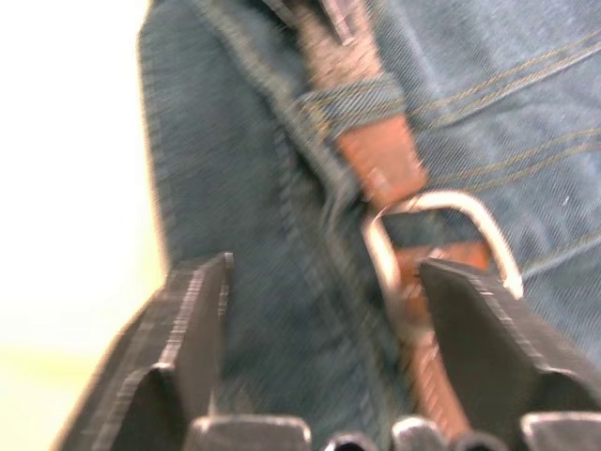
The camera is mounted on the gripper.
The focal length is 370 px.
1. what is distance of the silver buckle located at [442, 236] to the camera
12.3 cm.
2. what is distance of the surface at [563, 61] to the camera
17.2 cm.
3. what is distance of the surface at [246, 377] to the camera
9.9 cm.
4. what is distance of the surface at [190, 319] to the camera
6.7 cm.
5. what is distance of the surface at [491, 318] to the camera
6.9 cm.
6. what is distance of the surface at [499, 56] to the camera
16.0 cm.
